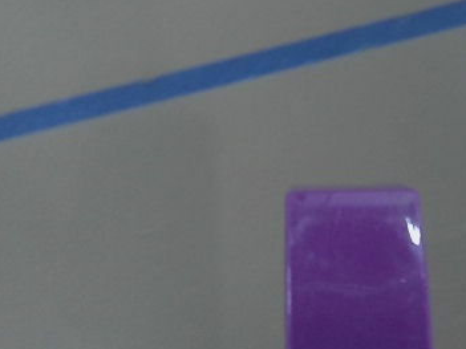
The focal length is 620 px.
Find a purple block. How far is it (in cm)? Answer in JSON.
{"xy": [357, 304], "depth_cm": 13.8}
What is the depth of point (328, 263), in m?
0.14
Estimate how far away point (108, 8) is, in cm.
24.2
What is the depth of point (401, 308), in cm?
13.8
